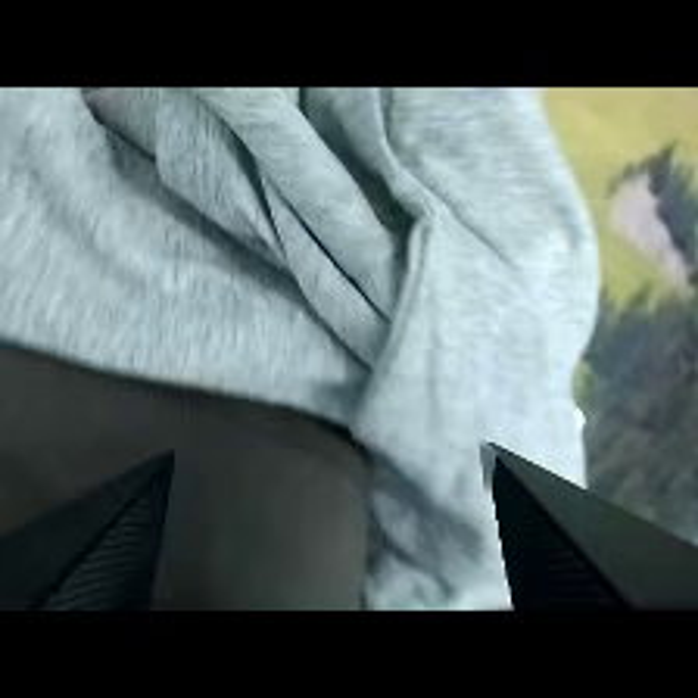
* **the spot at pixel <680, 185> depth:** 31.7 cm.
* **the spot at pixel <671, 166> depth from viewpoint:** 31.4 cm.
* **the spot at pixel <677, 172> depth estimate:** 31.6 cm.
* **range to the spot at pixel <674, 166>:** 31.5 cm.
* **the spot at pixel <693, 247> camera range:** 31.9 cm.
